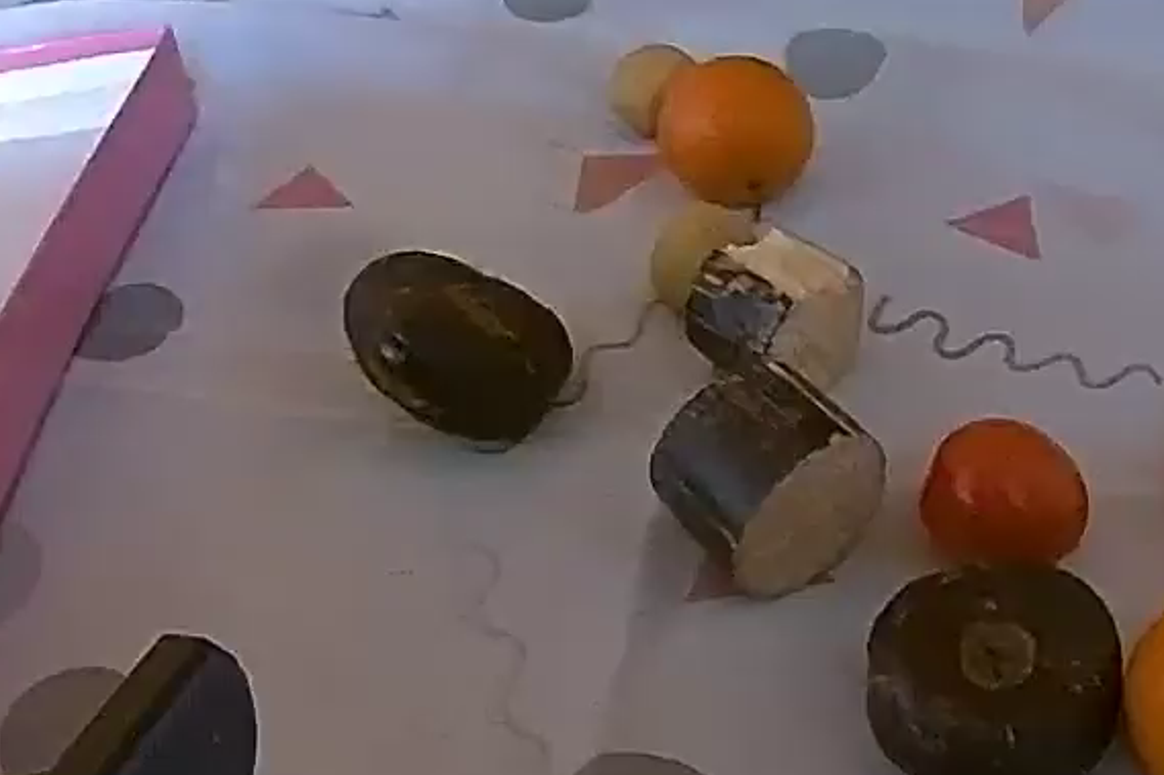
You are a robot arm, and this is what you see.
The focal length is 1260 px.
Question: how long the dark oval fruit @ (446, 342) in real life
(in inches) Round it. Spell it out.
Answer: two inches

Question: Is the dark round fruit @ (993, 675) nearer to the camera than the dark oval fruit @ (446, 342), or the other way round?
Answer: the dark round fruit

